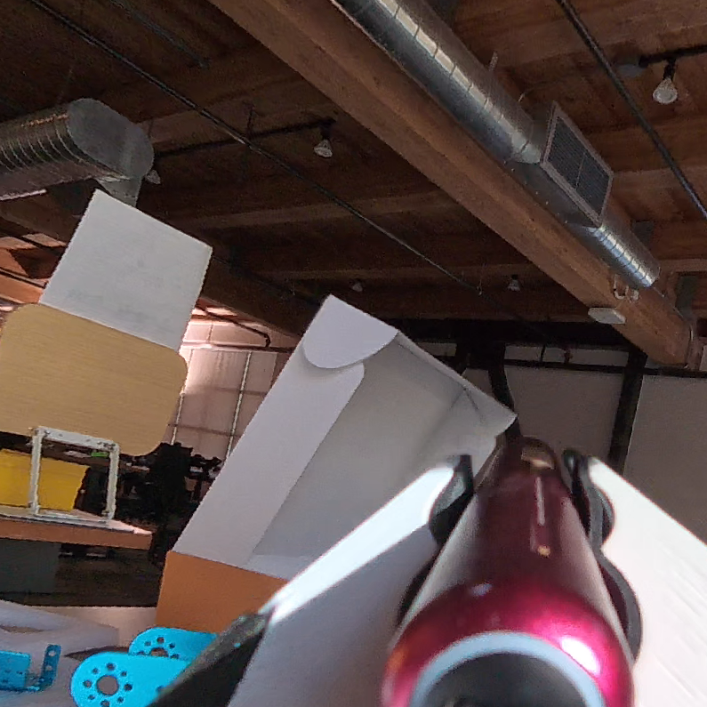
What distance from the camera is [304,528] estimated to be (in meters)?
0.85

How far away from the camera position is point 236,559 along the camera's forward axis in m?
0.67

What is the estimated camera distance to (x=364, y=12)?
327.5cm

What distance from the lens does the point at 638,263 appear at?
4.80 metres

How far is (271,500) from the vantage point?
0.67 meters

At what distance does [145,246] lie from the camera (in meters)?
1.52
